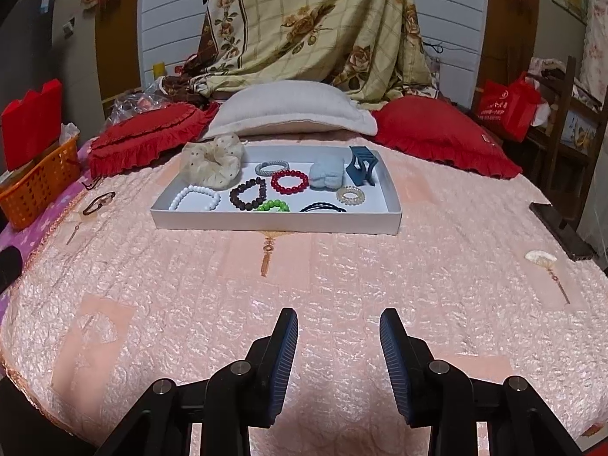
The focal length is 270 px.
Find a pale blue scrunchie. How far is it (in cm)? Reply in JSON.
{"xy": [329, 173], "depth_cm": 38.5}
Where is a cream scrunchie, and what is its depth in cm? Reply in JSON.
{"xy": [213, 161], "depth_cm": 41.1}
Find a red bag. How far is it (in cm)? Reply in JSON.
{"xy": [508, 106], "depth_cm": 88.8}
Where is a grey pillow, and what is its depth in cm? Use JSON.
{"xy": [287, 111], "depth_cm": 52.8}
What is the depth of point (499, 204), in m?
0.424
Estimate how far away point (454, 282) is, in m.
0.280
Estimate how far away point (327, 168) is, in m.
0.391
